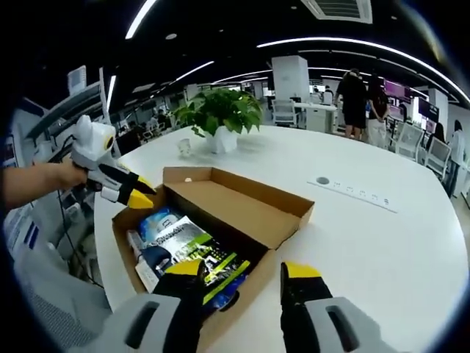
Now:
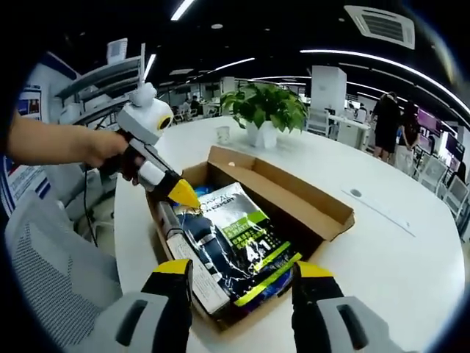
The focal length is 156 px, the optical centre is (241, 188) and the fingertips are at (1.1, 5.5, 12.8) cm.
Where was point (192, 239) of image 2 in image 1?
[152, 264]
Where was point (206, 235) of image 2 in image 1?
[163, 260]
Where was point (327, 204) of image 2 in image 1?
[286, 201]
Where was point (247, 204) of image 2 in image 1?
[194, 230]
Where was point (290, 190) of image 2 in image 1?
[248, 195]
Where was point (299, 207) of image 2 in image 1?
[254, 213]
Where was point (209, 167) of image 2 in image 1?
[165, 189]
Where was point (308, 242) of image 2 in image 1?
[255, 250]
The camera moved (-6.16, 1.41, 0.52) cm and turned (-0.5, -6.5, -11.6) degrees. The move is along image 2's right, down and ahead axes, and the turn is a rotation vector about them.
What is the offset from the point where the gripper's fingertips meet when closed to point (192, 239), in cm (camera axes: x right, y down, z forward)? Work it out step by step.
Match in image 1: (152, 264)
Lens distortion: too large to triangulate
Depth ≈ 18.8 cm
Right of the camera ≈ -6.5 cm
Down from the camera ≈ 6.6 cm
From the fingertips = (right, down, depth) − fingertips = (-6.5, 6.6, 18.8) − (1.1, 5.5, 12.8) = (-7.6, 1.1, 6.0) cm
If I closed now, would that point be between the fingertips? no
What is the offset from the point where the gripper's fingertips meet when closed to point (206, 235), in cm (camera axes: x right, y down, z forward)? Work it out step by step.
Match in image 1: (163, 260)
Lens distortion: too large to triangulate
Depth ≈ 18.9 cm
Right of the camera ≈ -4.5 cm
Down from the camera ≈ 6.0 cm
From the fingertips = (right, down, depth) − fingertips = (-4.5, 6.0, 18.9) − (1.1, 5.5, 12.8) = (-5.6, 0.5, 6.1) cm
If I closed now, would that point be between the fingertips? no
